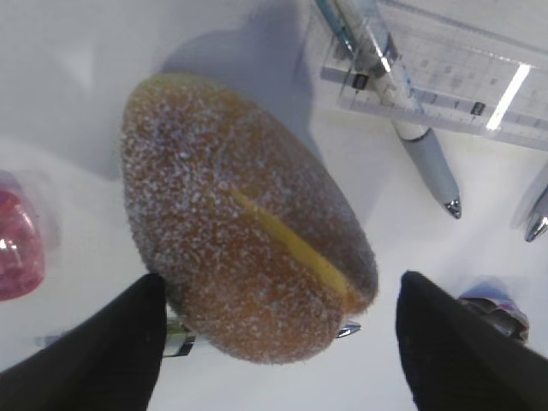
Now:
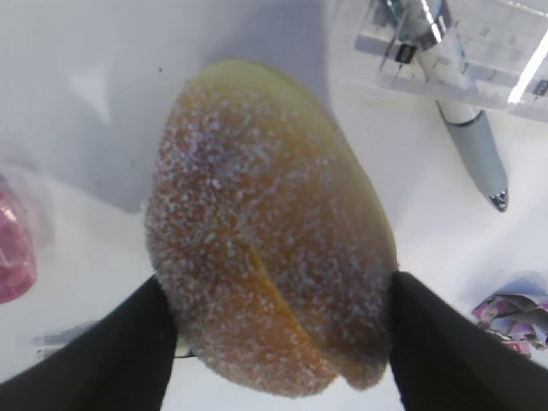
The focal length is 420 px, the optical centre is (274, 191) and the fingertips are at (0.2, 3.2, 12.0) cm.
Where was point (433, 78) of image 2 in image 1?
[385, 101]
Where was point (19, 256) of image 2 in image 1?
[31, 256]
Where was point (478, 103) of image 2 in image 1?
[424, 121]
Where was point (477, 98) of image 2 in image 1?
[423, 117]
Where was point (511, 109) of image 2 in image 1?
[453, 126]
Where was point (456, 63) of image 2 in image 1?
[403, 89]
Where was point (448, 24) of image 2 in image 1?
[394, 57]
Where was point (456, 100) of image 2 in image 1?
[406, 119]
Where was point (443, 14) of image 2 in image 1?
[390, 50]
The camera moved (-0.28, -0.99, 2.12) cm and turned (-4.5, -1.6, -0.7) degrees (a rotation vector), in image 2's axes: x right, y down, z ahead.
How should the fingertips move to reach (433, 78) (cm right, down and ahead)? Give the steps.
In image 1: (385, 101)
Lens distortion: small
Corrected for the turn = (385, 101) rotated by (4.5, 1.6, 0.7) degrees = (401, 66)
Disparity in x = 401 − 433 = -32 px
Pixels from centre = 401 − 274 = 127 px
Depth = (focal length × move right − pixels from centre × move ahead) / disparity = (420 × (-0.28) − 127 × 2.12) / (-32) = (-117.6 − 269.24) / (-32) = -386.84 / (-32) = 12.1 cm
Right of the camera = (x − centre x) × depth / focal length = (433 − 274) × 12.1 / 420 = 4.6 cm
Down from the camera = (y − centre y) × depth / focal length = (78 − 191) × 12.1 / 420 = -3.3 cm
From the fingertips = (right, down, depth) − fingertips = (4.6, -3.3, 12.1) − (0.2, 3.2, 12.0) = (4.4, -6.5, 0.1) cm
Between the fingers? no
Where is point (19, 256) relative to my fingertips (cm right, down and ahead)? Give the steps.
In image 1: (31, 256)
Lens distortion: small
Corrected for the turn = (31, 256) rotated by (4.5, 1.6, 0.7) degrees = (48, 219)
Disparity in y = 219 − 256 = -37 px
Pixels from centre = 219 − 191 = 28 px
Depth = (focal length × move down − pixels from centre × move ahead) / disparity = (420 × (-0.99) − 28 × 2.12) / (-37) = (-415.8 − 59.36) / (-37) = -475.16 / (-37) = 12.8 cm
Right of the camera = (x − centre x) × depth / focal length = (19 − 274) × 12.8 / 420 = -7.8 cm
Down from the camera = (y − centre y) × depth / focal length = (256 − 191) × 12.8 / 420 = 2.0 cm
From the fingertips = (right, down, depth) − fingertips = (-7.8, 2.0, 12.8) − (0.2, 3.2, 12.0) = (-8.0, -1.2, 0.8) cm
Between the fingers? no
